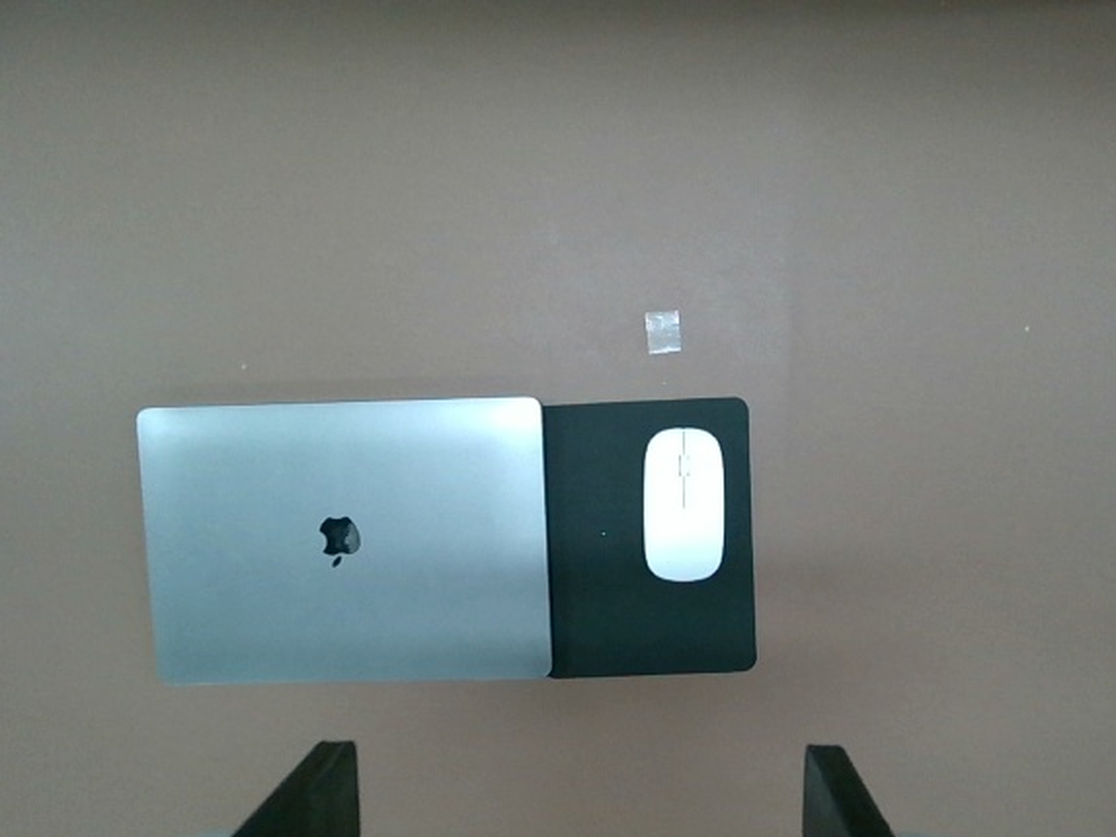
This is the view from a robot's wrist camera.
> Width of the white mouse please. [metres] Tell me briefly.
I'd say 0.058 metres.
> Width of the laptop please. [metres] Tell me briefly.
I'd say 0.208 metres.
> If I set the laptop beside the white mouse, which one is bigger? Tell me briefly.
Probably the laptop.
